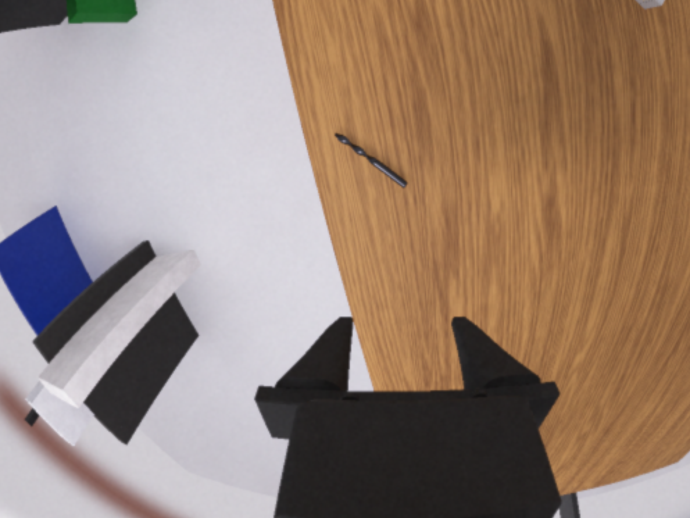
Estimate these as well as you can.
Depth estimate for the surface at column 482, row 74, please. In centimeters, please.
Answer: Somewhere near 16.5 cm.
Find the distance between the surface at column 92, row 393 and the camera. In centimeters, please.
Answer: That's 105.2 cm.
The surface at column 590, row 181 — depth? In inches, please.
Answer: Close to 7.0 in.
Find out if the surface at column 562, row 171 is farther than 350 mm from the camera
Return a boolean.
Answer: False
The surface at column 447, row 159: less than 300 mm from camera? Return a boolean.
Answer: True
